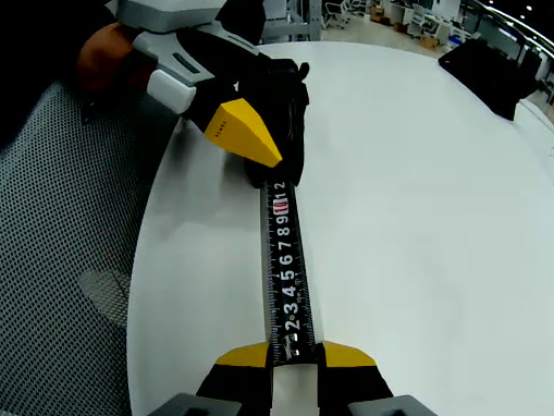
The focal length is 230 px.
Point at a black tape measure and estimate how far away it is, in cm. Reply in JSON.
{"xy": [292, 338], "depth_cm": 10.9}
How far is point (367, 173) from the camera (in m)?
0.186
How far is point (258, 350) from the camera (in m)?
0.092
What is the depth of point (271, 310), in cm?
11.7
